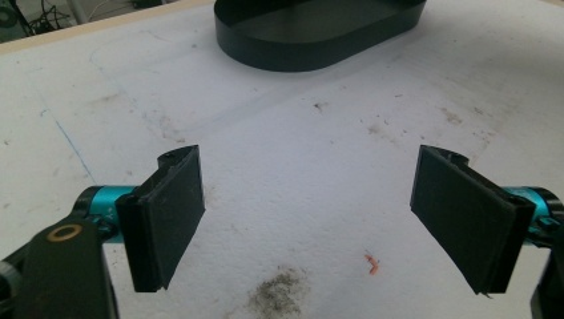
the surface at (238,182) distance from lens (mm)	190
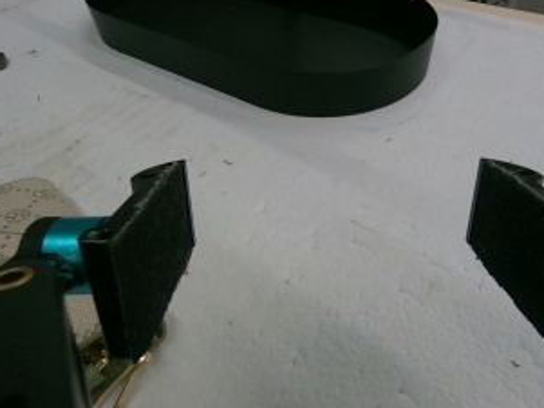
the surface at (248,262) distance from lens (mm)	168
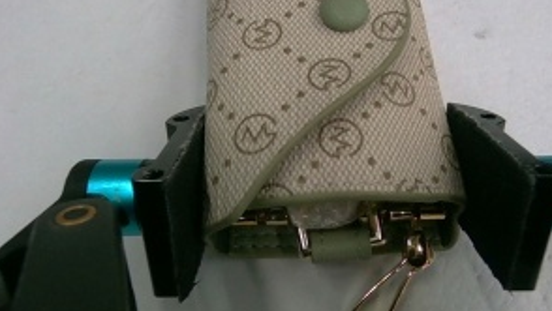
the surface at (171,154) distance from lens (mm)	74
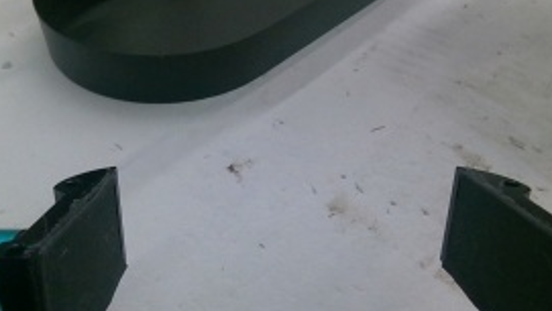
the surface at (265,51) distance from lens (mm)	253
